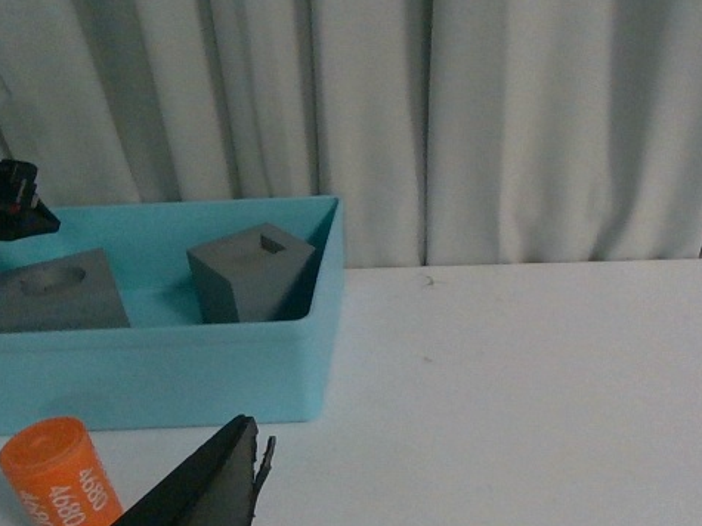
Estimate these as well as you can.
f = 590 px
In the wrist camera image, what side-to-side and up-down translation aligns the tool tip with the orange cylinder?
=> Left: 9.2 inches, down: 7.7 inches.
Is the box seen at (167, 370) less than 40 inches away from the gripper tips or not? Answer yes or no.
=> Yes.
Tell me how much farther the gripper must advance to line up with the orange cylinder.
=> 6.9 inches.
